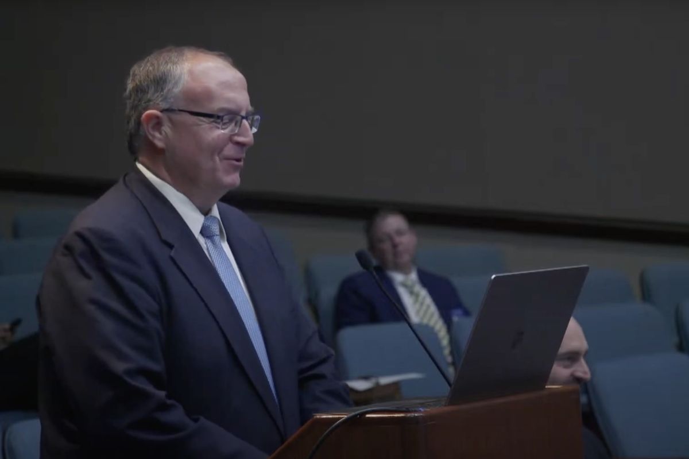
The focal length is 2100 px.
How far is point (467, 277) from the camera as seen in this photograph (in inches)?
357

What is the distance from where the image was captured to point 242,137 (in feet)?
12.0

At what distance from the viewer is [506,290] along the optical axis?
9.94ft

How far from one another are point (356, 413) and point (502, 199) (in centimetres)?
802

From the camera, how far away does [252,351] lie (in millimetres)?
3639

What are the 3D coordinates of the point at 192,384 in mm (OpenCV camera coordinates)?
(-253, 257, 3499)

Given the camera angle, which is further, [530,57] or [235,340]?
[530,57]

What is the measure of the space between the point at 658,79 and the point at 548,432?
724cm

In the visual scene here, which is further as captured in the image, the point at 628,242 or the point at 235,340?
the point at 628,242

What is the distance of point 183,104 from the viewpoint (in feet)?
12.0

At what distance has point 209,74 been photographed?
12.1 feet

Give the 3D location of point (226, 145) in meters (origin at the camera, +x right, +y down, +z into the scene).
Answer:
(-0.20, -0.15, 3.63)

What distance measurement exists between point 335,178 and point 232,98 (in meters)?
7.63

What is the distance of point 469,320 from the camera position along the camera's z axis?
6.66 meters

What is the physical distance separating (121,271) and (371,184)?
25.6 ft

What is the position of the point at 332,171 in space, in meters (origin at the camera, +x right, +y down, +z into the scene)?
(-0.06, -0.31, 11.29)

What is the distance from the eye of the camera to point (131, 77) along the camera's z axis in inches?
150

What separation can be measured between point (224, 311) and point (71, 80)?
27.4 feet

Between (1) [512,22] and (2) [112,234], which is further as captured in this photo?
(1) [512,22]

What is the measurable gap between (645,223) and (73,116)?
3373mm

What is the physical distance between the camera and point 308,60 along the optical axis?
11233 millimetres
